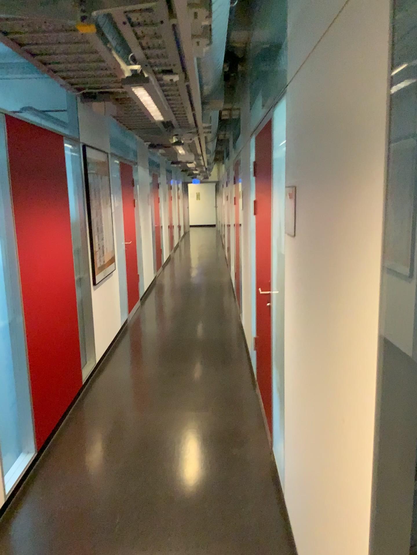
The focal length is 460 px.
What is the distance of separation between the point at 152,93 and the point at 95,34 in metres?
0.97

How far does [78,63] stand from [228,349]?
337 centimetres

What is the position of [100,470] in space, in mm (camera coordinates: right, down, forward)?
(-661, 1225, 2828)

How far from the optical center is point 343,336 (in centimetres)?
123

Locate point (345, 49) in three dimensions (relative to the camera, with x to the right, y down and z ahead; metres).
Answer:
(0.35, -0.57, 1.17)

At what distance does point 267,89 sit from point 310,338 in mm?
2364

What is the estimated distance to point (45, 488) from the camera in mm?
2670

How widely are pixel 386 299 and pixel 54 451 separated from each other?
9.04 feet

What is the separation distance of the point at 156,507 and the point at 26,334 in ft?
4.19

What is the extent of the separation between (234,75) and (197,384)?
276cm

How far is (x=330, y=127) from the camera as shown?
1.33m

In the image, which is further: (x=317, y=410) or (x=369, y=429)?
(x=317, y=410)

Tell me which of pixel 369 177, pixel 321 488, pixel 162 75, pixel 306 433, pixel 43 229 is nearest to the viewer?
pixel 369 177

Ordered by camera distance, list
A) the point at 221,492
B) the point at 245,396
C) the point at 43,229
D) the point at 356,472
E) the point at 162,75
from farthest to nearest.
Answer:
the point at 245,396 → the point at 43,229 → the point at 221,492 → the point at 162,75 → the point at 356,472

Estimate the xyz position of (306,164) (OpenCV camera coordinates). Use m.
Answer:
(0.36, -0.39, 1.66)

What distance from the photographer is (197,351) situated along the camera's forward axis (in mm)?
4863

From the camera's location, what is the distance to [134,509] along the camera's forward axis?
97.8 inches

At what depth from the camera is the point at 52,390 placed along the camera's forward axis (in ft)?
10.3

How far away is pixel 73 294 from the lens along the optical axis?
12.0ft

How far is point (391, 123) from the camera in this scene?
0.92 meters

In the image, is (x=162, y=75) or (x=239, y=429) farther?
(x=239, y=429)

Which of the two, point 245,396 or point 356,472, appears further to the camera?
point 245,396

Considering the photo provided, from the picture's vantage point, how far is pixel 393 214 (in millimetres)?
935
